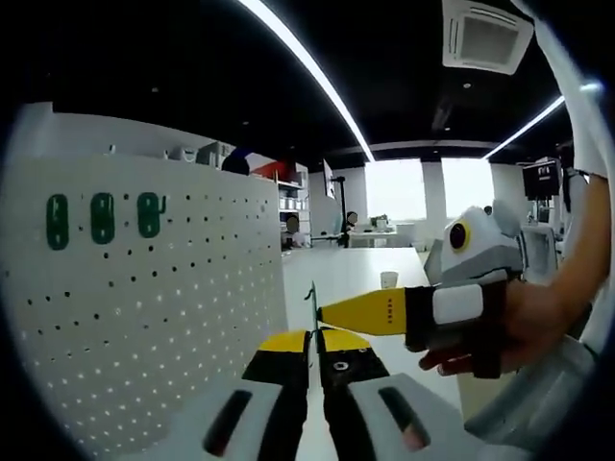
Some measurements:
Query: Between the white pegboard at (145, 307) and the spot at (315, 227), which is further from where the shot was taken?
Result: the spot at (315, 227)
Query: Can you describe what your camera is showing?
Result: A gripper with yellow-tipped fingers is near a thin green item in a bright-windowed room, with a white pegboard on the left and a person's arm with another yellow-tipped device on the right.
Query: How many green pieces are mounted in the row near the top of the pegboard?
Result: There are three green pieces mounted in the row.
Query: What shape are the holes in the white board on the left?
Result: Small and round
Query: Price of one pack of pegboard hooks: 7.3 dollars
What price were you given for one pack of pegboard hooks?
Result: 7.3 dollars
